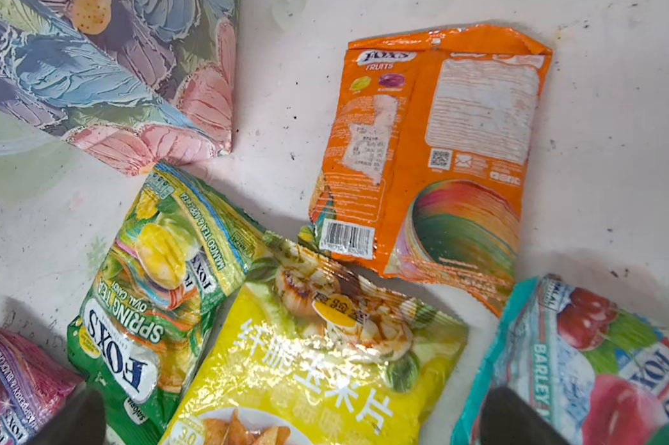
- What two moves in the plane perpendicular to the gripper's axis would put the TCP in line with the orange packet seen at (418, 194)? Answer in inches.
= right by 2.7 and down by 1.4
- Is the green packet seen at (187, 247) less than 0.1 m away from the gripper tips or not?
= no
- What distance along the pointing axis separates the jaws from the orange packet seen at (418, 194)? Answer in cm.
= 14.7
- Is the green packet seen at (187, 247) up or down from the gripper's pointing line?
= down
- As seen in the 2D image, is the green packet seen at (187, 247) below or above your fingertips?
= above
